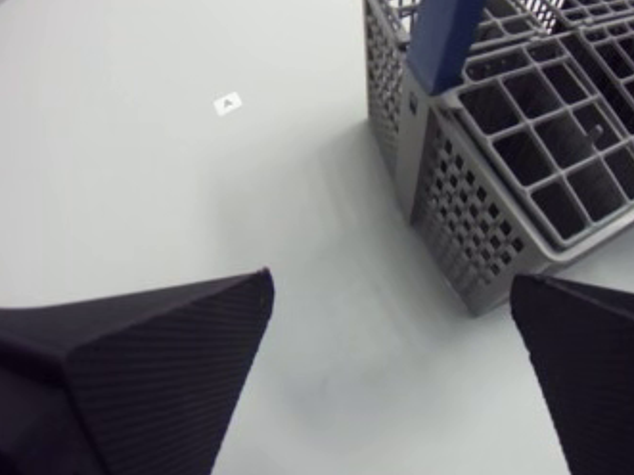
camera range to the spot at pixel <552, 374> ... 8.3 cm
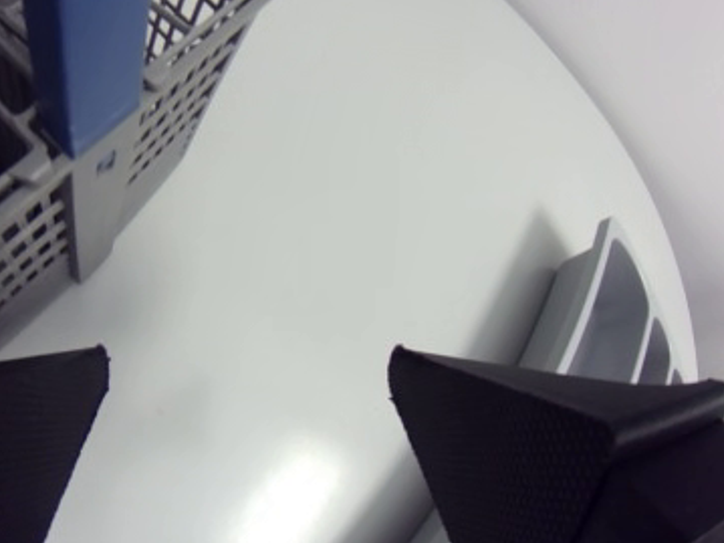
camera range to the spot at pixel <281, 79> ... 24.8 cm
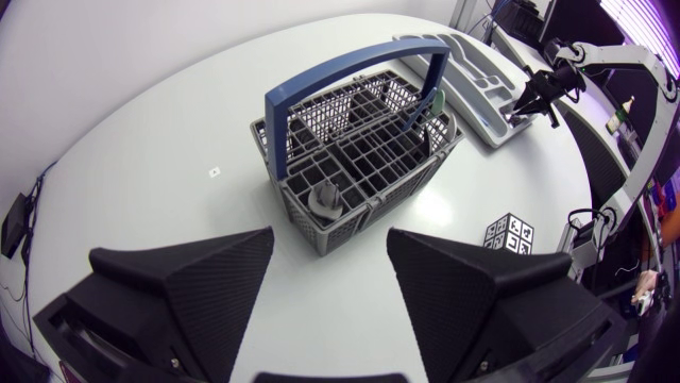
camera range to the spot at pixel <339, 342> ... 24.2 cm
